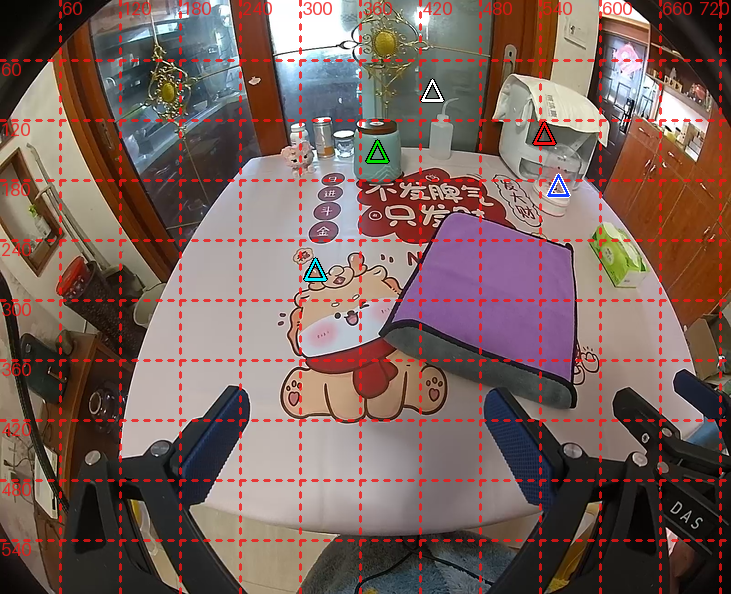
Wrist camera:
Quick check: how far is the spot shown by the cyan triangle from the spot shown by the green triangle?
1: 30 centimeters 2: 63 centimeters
1
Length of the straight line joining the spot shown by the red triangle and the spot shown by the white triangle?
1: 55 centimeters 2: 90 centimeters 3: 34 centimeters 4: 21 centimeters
3
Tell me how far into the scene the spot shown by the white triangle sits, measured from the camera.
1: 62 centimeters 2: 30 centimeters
1
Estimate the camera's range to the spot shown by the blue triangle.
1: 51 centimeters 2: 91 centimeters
1
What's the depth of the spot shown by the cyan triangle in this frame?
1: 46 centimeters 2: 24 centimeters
1
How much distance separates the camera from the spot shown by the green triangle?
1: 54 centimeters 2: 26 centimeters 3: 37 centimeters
1
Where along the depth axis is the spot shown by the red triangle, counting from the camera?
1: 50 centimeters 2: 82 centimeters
1
